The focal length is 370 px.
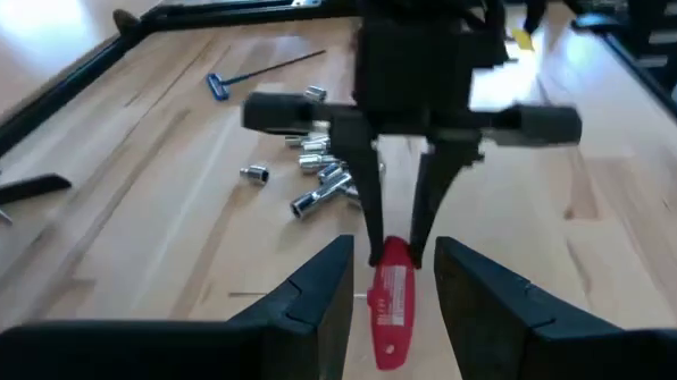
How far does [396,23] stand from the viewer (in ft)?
0.611

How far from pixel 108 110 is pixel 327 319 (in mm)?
544

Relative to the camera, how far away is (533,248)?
10.14 inches

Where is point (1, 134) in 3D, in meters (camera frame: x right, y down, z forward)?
(-0.411, -0.068, 0.460)

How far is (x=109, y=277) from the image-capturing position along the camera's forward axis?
29.1cm

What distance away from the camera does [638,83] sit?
38.5 cm

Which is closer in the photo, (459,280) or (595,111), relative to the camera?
(459,280)

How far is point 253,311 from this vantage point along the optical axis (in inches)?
2.51

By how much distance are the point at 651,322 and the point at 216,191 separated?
0.341 metres

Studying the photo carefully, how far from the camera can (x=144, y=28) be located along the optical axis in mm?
703

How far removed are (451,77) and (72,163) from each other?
425mm

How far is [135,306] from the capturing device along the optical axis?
269 millimetres

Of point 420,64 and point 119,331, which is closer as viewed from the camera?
point 119,331

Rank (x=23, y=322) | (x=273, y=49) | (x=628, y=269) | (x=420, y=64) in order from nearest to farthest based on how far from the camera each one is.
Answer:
(x=420, y=64)
(x=628, y=269)
(x=23, y=322)
(x=273, y=49)

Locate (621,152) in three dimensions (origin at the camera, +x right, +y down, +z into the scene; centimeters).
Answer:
(25.2, -3.3, 31.4)

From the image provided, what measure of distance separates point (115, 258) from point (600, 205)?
390mm

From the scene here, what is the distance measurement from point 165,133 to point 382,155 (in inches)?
10.31

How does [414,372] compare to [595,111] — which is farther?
[595,111]

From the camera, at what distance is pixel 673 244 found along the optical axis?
24.4 centimetres

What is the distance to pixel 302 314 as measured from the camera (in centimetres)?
6.2

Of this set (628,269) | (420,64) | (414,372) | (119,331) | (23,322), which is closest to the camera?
(119,331)

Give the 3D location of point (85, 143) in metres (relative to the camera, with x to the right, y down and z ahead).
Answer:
(-0.301, -0.055, 0.445)

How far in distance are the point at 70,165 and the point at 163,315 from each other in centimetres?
25.9
